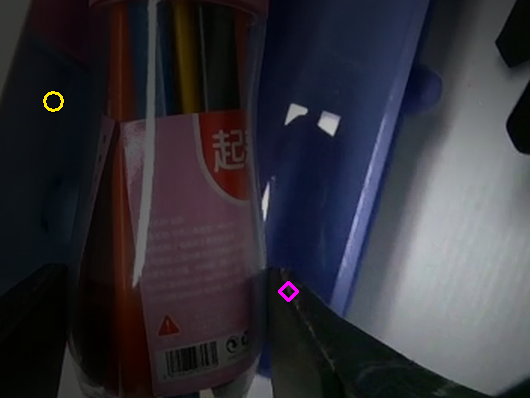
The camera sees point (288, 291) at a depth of 0.124 m.
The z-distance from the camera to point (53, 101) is 0.141 m.
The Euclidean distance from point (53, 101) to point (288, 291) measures 0.073 m.
